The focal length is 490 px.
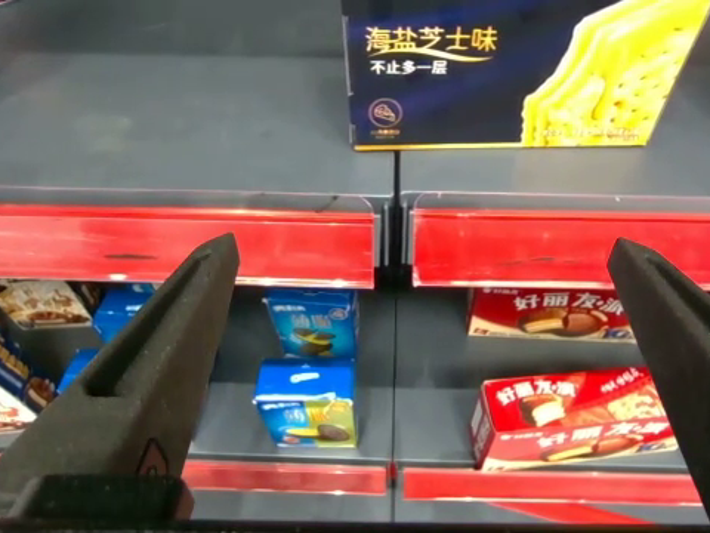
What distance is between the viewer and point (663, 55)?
0.221 m

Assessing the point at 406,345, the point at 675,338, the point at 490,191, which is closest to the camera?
the point at 675,338

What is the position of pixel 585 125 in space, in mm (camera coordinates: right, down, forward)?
(123, -76, 251)

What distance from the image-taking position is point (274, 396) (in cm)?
50.5

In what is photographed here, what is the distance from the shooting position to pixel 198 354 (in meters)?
0.097

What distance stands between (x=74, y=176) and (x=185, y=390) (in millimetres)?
221

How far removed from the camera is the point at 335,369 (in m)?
0.514

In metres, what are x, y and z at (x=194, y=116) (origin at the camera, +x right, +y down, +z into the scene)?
(-0.092, -0.087, 0.290)

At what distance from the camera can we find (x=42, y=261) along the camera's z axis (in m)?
0.270

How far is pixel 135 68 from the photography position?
325 millimetres

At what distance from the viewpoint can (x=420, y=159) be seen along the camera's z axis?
0.262 m

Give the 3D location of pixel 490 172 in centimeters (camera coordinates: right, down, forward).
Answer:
(7.2, -5.0, 25.3)

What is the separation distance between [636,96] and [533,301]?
0.391 metres

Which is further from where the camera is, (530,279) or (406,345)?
(406,345)

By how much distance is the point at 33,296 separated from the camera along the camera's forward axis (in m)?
0.694

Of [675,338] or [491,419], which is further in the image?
[491,419]

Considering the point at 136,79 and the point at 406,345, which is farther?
the point at 406,345

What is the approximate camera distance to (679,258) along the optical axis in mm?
242

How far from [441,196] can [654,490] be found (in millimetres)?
532

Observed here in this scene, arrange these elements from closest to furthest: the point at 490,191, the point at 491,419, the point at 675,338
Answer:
the point at 675,338
the point at 490,191
the point at 491,419

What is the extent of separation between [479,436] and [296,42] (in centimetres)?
44.3

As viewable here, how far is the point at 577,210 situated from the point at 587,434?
13.81 inches

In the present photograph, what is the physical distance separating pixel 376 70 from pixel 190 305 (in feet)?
0.585
